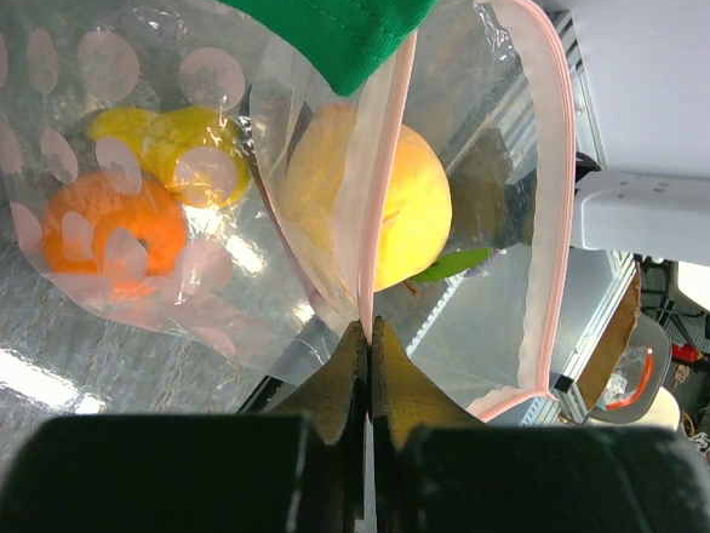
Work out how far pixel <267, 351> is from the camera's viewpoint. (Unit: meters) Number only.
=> 0.415
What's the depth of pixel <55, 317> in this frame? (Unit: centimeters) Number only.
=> 30.7
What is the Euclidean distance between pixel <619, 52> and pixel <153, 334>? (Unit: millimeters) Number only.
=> 645
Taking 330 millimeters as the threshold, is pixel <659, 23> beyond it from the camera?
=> Yes
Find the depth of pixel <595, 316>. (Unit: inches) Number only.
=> 34.5
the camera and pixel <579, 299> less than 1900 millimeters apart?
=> Yes
